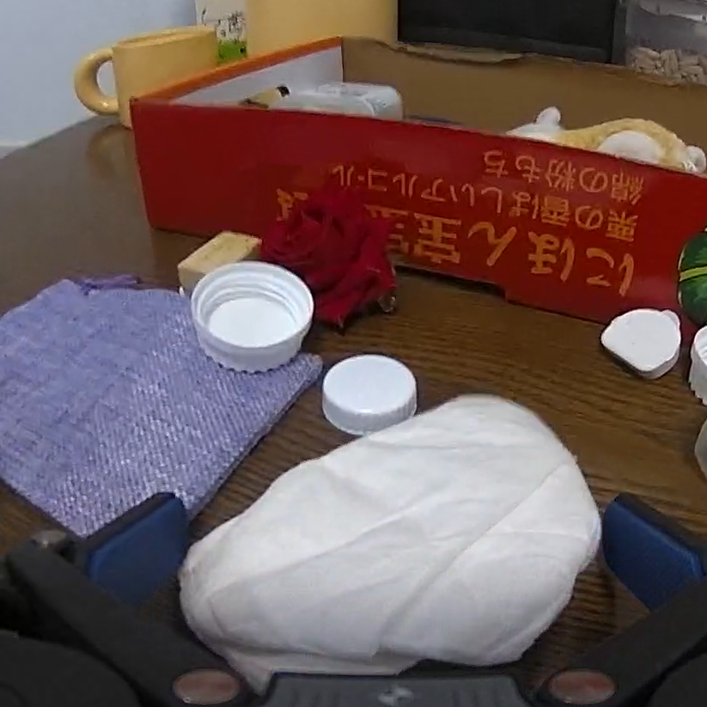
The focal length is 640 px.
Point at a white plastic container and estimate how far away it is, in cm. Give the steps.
Location: (250, 312)
Endpoints: (192, 316), (312, 316)
Size in pixels = 312 − 192 = 120 px
Real size ≈ 4.0 cm
Depth = focal length × real size / size in pixels = 640 × 4.0 / 120 = 21.3 cm
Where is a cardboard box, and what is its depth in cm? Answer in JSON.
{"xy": [584, 234], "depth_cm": 22.7}
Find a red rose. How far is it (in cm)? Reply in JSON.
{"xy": [332, 242], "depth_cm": 23.4}
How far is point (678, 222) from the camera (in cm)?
20.8
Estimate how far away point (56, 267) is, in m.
0.288
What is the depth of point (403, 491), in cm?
12.4
